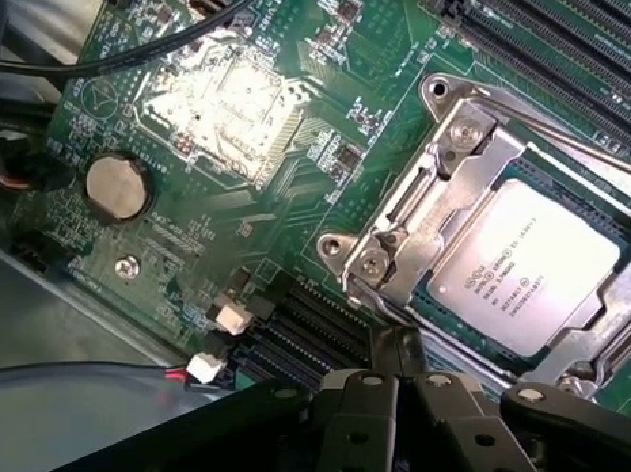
Range to the cpu at pixel [527, 265] in mm? A rough figure will do.
Answer:
147
For my lab report, what is the width of the cpu at pixel [527, 265] in mm? A rough figure will do.
Answer:
38
